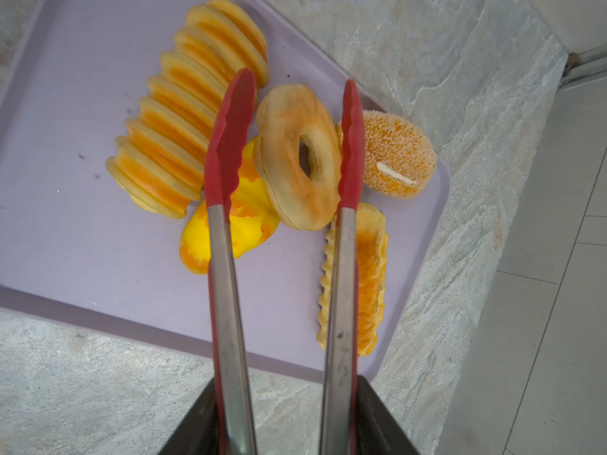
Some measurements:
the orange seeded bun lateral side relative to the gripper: Right
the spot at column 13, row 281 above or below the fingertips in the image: Above
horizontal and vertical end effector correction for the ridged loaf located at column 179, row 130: 2.7 in to the left; 3.0 in up
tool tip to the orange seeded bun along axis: 6.6 in
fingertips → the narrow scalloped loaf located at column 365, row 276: 6.3 in
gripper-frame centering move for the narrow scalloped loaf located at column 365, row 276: 3.0 in to the right; 1.6 in down
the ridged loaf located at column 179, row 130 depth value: 6.6 in
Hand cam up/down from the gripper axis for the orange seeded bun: Up
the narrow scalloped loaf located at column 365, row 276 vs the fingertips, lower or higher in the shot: Higher
